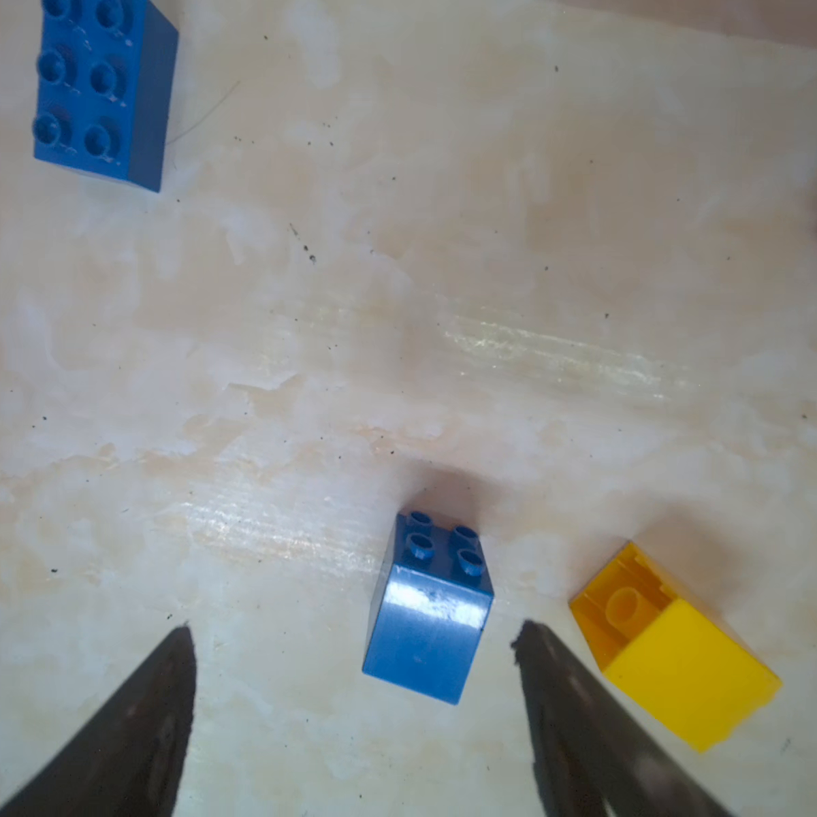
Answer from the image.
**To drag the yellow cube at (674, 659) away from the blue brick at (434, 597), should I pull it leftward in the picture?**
no

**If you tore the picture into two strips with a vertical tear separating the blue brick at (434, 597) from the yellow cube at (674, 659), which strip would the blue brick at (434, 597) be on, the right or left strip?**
left

